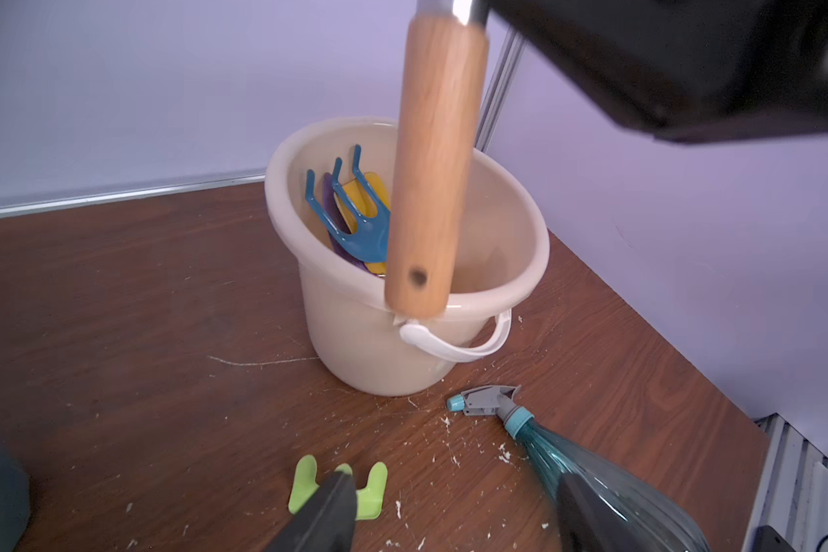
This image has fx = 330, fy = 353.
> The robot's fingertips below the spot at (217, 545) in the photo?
no
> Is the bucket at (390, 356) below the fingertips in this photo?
no
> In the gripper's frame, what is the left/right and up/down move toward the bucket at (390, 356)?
left: 4.8 cm / down: 7.5 cm
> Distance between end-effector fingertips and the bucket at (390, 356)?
around 17.3 cm
